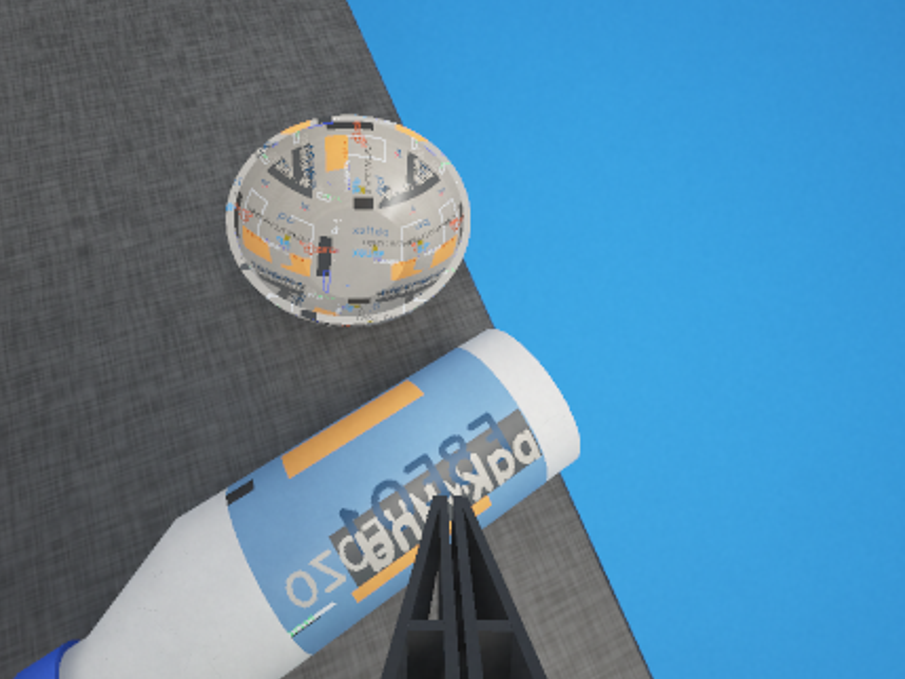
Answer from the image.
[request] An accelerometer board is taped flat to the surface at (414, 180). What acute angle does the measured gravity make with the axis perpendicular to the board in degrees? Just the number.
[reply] 58
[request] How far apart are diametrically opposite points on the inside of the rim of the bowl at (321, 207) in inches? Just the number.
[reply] 3.7
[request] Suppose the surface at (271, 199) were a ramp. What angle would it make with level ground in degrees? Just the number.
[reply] 58
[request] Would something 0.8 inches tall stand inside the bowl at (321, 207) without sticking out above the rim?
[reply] yes
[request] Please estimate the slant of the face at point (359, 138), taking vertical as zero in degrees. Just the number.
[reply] 20
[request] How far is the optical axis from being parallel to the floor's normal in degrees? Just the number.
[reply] 20
